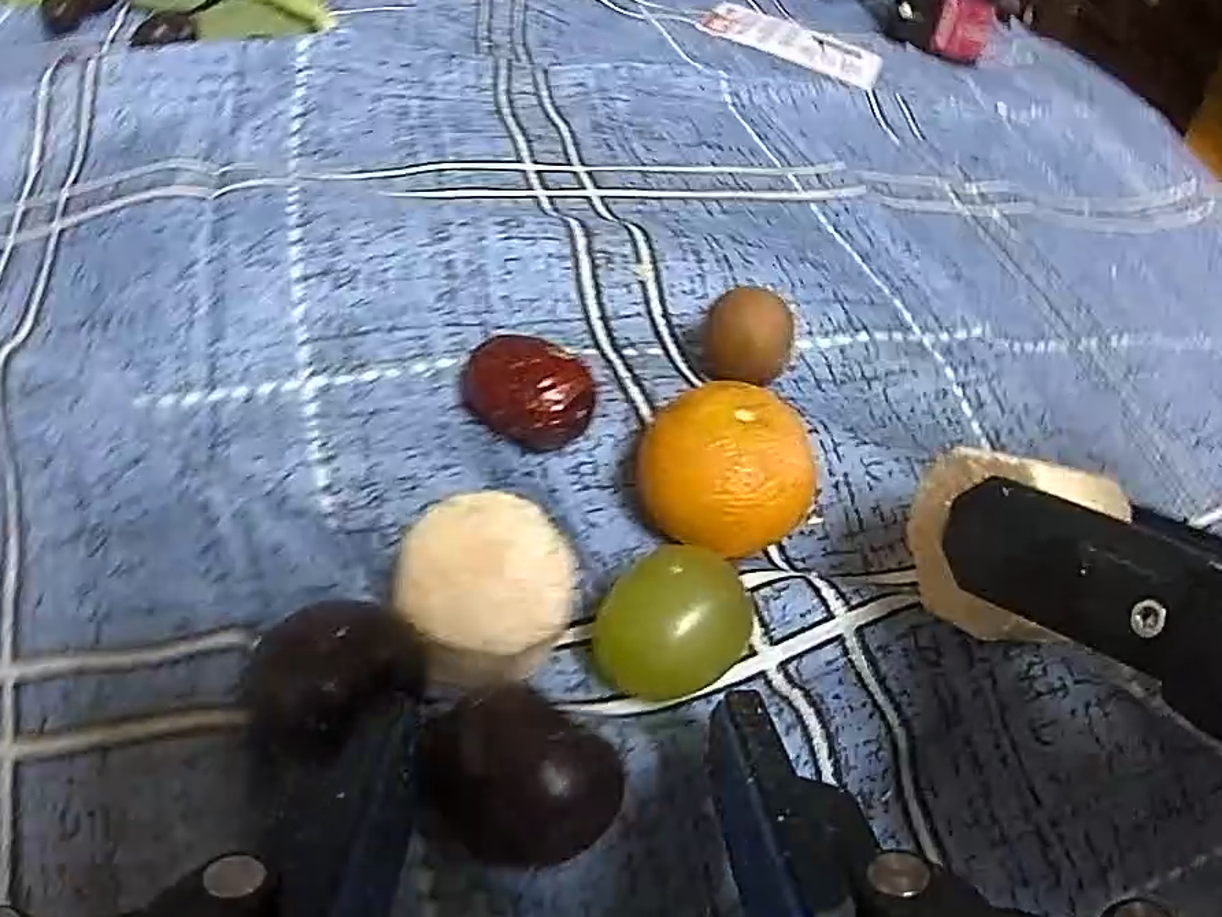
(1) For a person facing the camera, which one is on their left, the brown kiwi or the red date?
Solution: the brown kiwi
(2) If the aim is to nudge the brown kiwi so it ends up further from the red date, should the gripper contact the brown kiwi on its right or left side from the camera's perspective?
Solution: left
